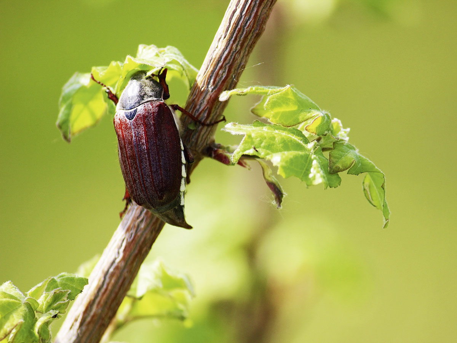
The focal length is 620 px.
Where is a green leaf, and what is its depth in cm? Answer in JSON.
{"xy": [115, 77], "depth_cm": 10.9}
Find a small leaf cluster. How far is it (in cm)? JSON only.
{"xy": [303, 144], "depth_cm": 9.1}
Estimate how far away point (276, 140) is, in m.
0.090
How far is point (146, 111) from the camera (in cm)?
12.2
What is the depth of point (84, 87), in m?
0.116
